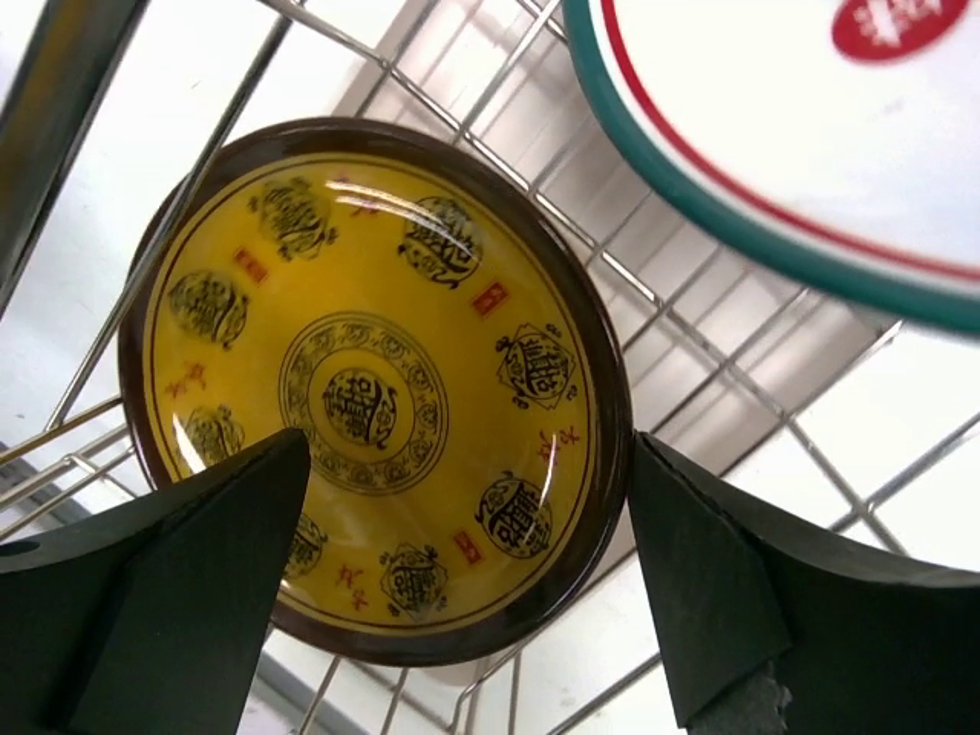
the plate near column 356, row 290 lateral offset from jaws ... 3 centimeters to the left.
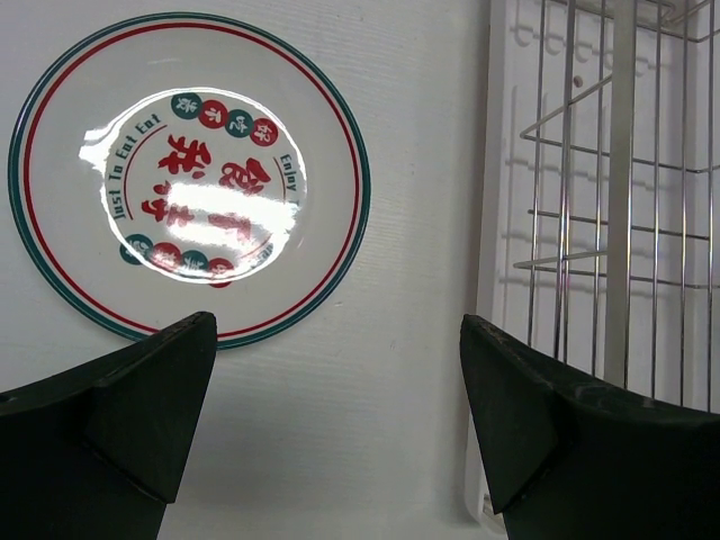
the white plate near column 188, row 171 lateral offset from jaws ... 10 centimeters to the left.
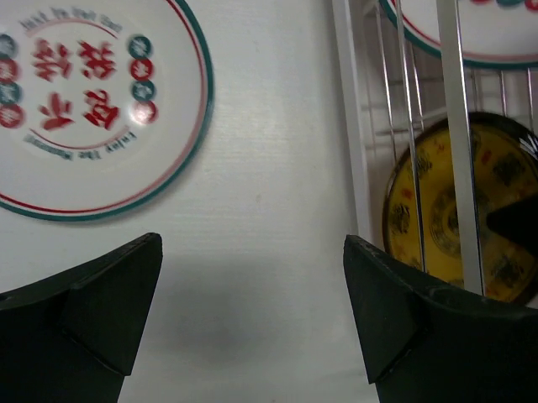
the white plate near column 499, row 28 lateral offset from jaws ... 15 centimeters to the right.
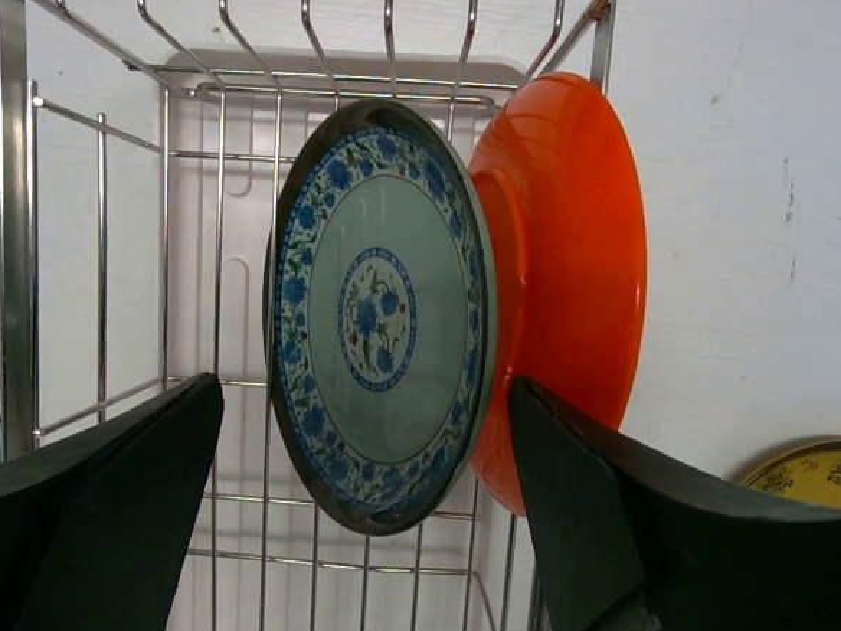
the rack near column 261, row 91 lateral offset from jaws ... 6 centimeters to the left.
